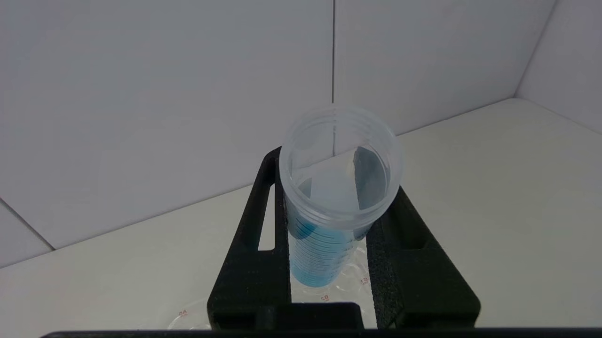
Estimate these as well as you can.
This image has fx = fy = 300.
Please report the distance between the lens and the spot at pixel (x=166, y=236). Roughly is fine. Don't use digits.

three hundred ninety-five millimetres

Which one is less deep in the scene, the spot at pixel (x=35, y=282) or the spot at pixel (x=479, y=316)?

the spot at pixel (x=479, y=316)

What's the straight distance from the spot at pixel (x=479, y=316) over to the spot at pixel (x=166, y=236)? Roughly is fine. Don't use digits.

three hundred seventy-one millimetres

